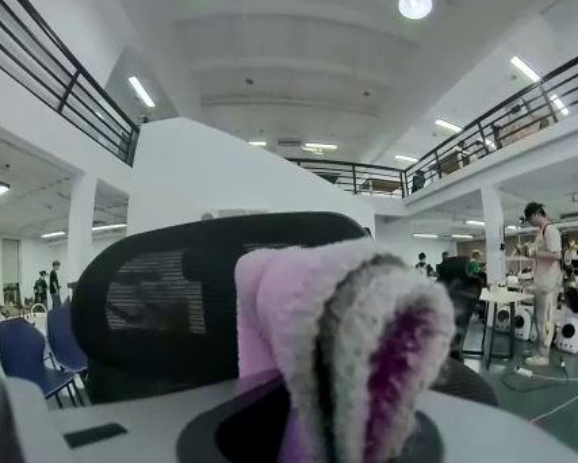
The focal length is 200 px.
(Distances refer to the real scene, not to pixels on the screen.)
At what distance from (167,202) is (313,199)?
2.150 m

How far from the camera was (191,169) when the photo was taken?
117.90 inches

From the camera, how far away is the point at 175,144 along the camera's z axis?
10.083 ft

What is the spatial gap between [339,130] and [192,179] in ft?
18.344

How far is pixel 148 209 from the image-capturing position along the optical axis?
2882 millimetres

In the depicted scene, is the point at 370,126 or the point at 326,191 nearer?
the point at 326,191

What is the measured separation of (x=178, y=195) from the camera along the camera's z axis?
114.66 inches

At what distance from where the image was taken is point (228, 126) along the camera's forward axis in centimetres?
669.4

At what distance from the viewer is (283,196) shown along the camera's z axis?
3.030 m

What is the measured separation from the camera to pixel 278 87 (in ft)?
17.272

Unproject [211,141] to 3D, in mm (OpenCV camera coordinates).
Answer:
(-1199, -1406, 3113)

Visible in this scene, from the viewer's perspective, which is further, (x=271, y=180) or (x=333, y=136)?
(x=333, y=136)

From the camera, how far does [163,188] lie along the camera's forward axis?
2932mm

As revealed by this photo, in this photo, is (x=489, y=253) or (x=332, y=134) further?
(x=332, y=134)

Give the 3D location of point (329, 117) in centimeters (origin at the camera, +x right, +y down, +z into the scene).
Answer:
(118.8, -367.7, 621.5)

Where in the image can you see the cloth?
[336, 351]

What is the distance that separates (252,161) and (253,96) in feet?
12.410

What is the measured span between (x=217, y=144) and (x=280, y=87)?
3.465 metres
